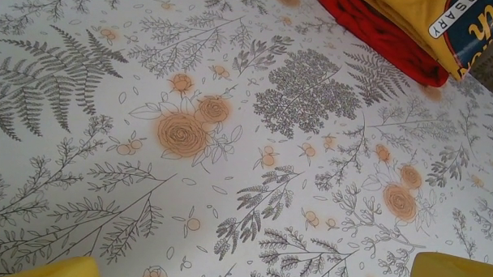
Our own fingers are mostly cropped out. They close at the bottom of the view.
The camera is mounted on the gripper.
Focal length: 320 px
In tool coordinates, the vertical delta from the gripper's pointing axis to the red t-shirt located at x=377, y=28 is 4 cm up.
In the photo, the red t-shirt is found to the right of the gripper.
The remaining forward travel before the fingers are even with the red t-shirt is 40 cm.
